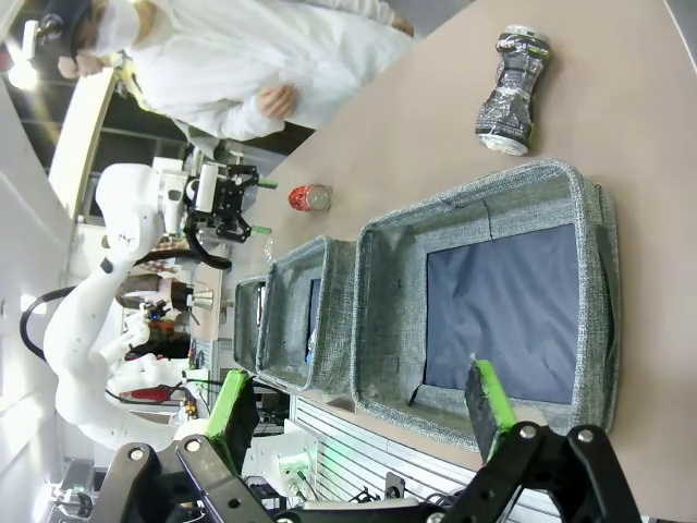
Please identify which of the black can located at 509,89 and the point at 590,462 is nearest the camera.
The point at 590,462 is the nearer one.

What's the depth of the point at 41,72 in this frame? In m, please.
Approximately 3.518 meters.

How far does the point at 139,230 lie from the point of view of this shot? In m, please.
Its depth is about 0.649 meters.

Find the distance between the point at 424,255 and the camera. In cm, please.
47.9 centimeters.

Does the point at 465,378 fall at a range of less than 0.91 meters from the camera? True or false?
True

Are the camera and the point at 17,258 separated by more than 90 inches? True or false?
True

